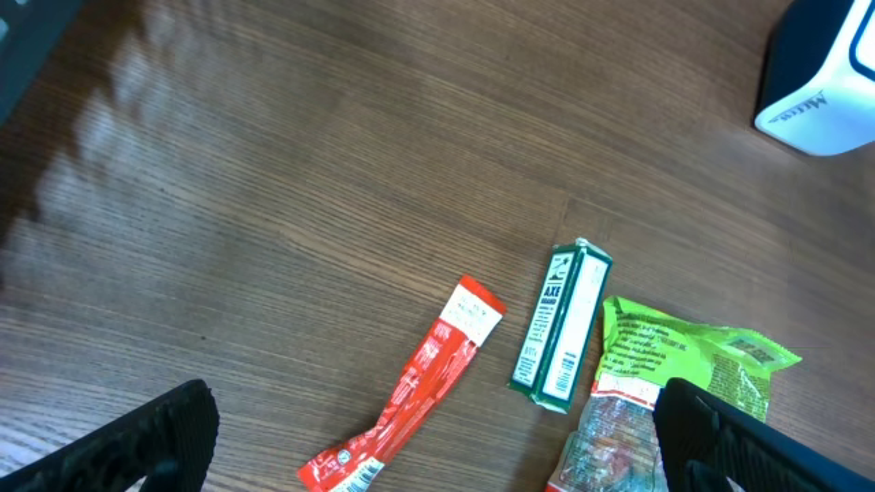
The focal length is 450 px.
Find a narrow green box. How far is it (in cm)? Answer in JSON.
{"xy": [544, 376], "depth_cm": 25.3}
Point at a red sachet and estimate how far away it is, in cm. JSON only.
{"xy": [345, 466], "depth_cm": 23.8}
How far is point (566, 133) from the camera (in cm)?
31.0
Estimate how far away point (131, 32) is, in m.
0.243
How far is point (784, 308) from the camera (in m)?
0.345
